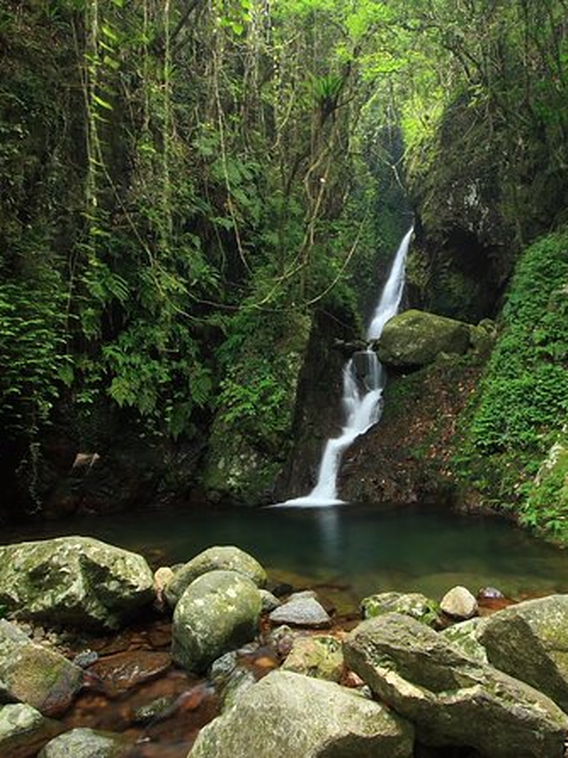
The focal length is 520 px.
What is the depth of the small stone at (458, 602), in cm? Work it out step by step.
Edge pixels: (438, 604), (478, 604)
Physical size ≈ 35.2 cm
Size in pixels = 478 - 438 = 40 px
Distance from the camera = focal length * physical size / size in pixels = 520 * 35.2 / 40 = 457.6 cm
